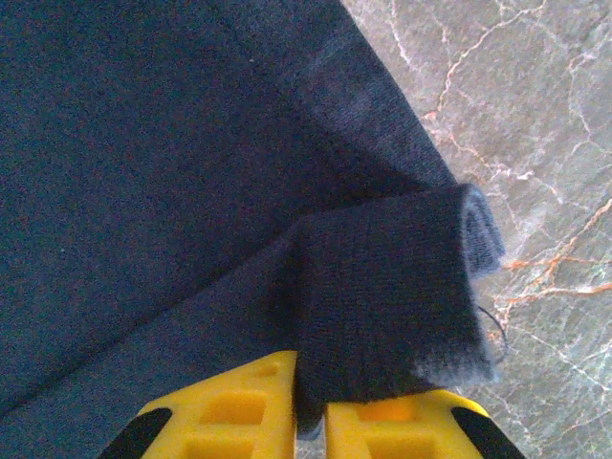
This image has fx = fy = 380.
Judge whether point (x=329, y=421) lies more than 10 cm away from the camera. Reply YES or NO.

NO

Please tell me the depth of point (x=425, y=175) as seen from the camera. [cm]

9.4 cm

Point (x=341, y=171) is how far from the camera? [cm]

9.6 cm

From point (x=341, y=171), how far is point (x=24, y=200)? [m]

0.085 m

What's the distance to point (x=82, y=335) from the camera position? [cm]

11.1 cm

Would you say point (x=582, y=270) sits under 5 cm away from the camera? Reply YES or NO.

NO

